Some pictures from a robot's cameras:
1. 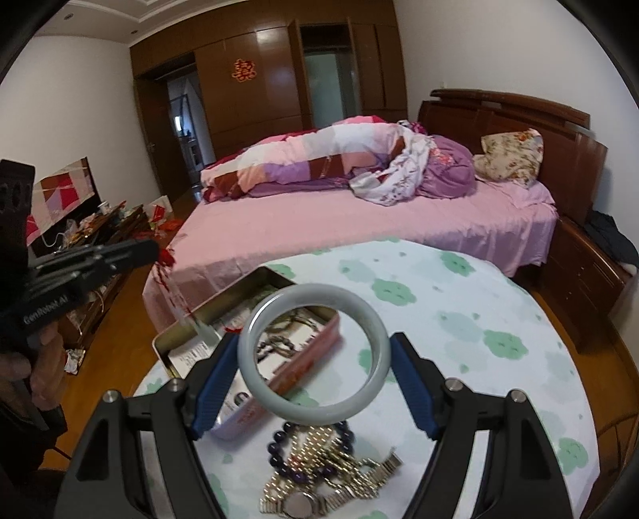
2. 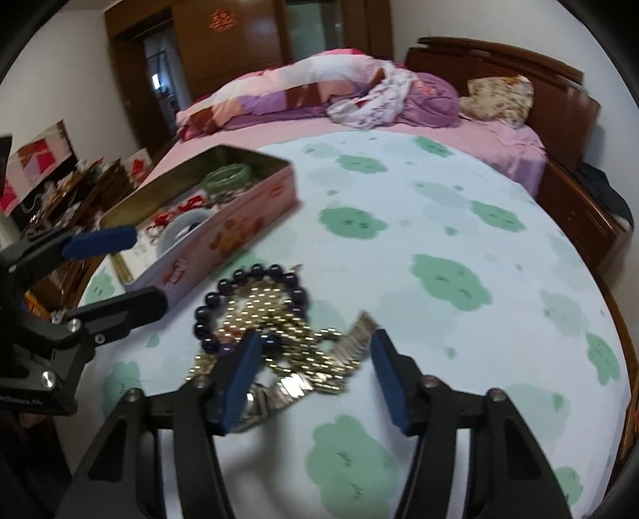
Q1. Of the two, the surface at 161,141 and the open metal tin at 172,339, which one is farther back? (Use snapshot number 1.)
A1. the surface at 161,141

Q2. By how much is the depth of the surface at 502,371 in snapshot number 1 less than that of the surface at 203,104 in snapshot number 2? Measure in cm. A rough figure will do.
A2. 74 cm

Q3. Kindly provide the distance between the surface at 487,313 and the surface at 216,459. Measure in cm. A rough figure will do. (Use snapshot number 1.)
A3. 37 cm

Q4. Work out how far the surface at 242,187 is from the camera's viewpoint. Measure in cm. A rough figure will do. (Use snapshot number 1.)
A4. 113 cm

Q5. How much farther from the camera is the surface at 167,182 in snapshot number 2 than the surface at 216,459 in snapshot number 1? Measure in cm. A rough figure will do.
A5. 7 cm

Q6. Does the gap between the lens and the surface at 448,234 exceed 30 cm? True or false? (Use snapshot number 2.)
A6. false

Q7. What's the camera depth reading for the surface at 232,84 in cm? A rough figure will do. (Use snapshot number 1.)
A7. 218 cm

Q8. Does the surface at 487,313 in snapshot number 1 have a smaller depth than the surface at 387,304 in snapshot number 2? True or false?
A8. false

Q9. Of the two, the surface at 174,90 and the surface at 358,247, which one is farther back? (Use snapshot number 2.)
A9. the surface at 174,90

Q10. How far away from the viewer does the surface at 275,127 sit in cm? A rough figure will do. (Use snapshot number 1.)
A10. 262 cm

